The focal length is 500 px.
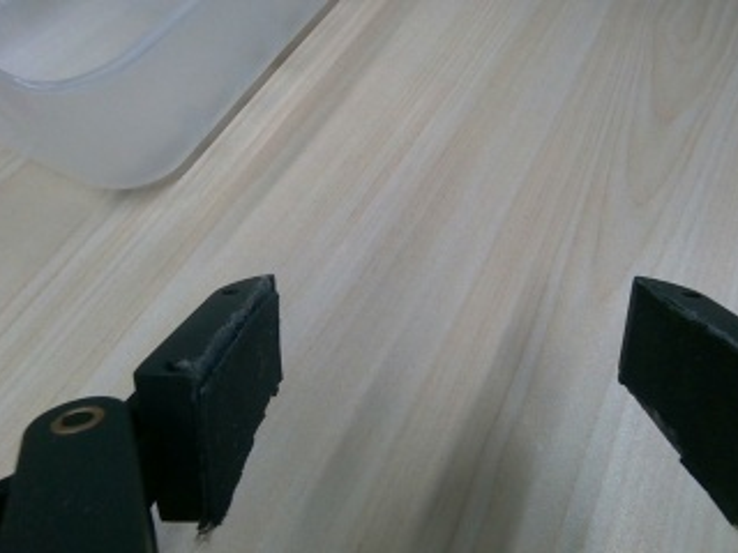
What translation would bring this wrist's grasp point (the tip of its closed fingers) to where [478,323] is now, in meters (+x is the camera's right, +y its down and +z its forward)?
(0.014, 0.006, 0.033)

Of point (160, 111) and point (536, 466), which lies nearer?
point (536, 466)

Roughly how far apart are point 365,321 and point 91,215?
98 millimetres

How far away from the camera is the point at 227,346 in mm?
70

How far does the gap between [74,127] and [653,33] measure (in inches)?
8.63

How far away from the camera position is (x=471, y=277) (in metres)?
0.15

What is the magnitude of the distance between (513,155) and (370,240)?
62mm

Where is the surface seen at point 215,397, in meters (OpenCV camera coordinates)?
(-0.019, 0.015, 0.065)

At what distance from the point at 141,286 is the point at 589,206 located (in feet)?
0.48

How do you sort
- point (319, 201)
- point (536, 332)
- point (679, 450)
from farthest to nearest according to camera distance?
1. point (319, 201)
2. point (536, 332)
3. point (679, 450)

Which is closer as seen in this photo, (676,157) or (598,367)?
(598,367)

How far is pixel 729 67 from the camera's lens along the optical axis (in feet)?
0.63

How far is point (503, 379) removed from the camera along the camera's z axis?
13.7cm

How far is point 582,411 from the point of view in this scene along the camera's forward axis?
0.13 meters

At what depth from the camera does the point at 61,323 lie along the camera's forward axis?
15.3cm

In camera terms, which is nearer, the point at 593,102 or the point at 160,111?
the point at 160,111

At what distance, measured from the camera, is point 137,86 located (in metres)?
0.14

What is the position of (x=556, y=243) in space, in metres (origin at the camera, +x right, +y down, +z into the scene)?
(0.061, -0.011, 0.157)

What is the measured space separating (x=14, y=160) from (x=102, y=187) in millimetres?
44

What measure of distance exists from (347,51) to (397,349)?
129 mm

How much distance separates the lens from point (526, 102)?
18.7cm

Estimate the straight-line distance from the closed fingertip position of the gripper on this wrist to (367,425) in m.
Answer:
0.04

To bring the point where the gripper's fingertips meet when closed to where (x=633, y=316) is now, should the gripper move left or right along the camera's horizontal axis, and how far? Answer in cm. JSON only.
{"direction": "right", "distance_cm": 3.1}

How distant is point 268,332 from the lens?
83 millimetres

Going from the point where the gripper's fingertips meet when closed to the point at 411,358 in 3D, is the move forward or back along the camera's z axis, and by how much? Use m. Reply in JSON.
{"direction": "forward", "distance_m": 0.029}

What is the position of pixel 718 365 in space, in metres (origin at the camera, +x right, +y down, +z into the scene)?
(0.052, 0.013, 0.070)

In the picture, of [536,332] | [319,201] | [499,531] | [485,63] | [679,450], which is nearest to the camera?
[679,450]
